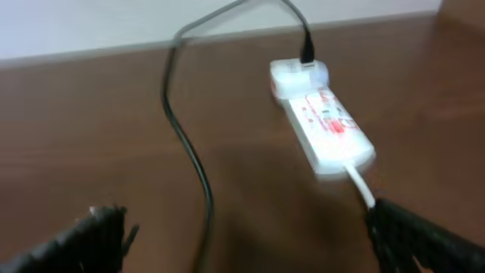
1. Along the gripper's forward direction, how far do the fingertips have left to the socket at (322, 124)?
~182mm.
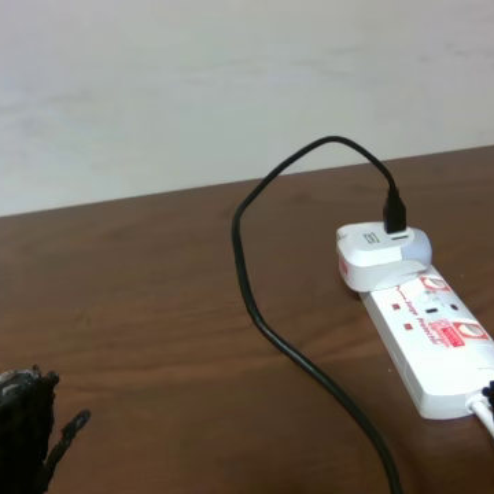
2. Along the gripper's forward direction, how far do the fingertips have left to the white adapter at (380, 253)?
~233mm.
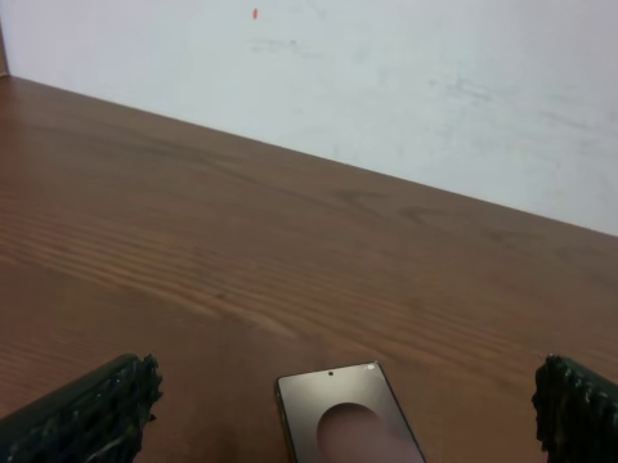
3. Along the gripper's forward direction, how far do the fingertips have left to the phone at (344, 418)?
~112mm.
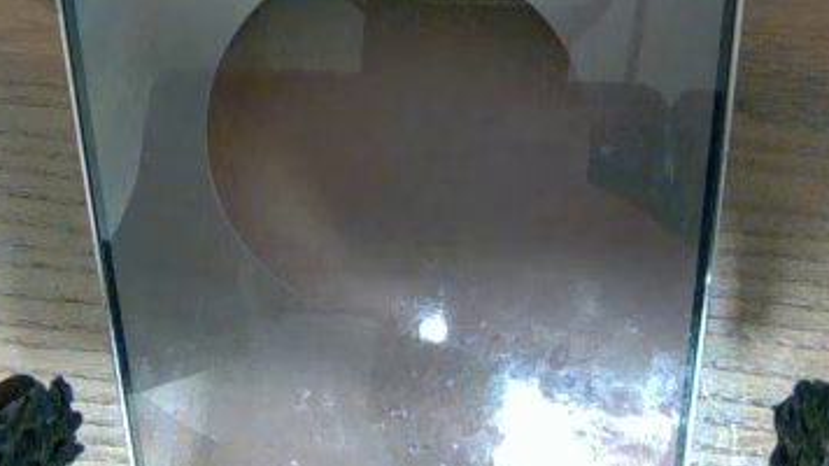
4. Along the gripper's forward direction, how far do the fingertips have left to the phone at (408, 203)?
~12mm.
